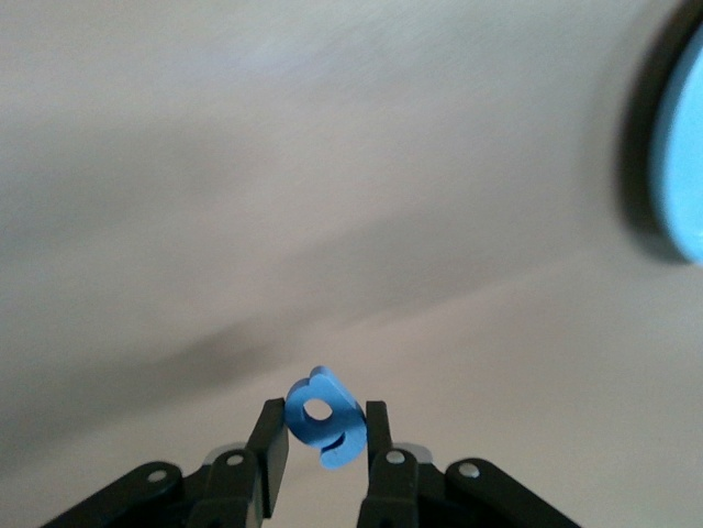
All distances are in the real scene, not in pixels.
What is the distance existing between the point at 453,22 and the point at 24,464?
302 millimetres

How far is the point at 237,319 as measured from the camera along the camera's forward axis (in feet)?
0.720

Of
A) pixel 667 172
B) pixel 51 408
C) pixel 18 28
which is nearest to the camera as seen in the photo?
pixel 18 28

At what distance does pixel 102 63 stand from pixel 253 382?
16.6 centimetres

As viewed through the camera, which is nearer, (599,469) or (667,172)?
(667,172)

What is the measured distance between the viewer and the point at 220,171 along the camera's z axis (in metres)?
0.192

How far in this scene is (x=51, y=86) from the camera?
163mm

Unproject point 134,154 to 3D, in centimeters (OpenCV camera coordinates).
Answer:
(-9.3, -4.7, 17.9)

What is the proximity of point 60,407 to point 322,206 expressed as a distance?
0.163 m

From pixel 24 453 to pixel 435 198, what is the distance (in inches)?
9.67

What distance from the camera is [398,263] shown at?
0.237 m

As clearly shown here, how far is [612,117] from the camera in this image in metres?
0.246

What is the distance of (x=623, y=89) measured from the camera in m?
0.242

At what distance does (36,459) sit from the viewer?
0.696 ft

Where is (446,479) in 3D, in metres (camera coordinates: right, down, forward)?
(0.024, 0.056, 0.111)

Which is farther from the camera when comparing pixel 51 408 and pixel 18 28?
pixel 51 408

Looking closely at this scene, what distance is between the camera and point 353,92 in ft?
0.649

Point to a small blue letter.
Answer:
(324,415)
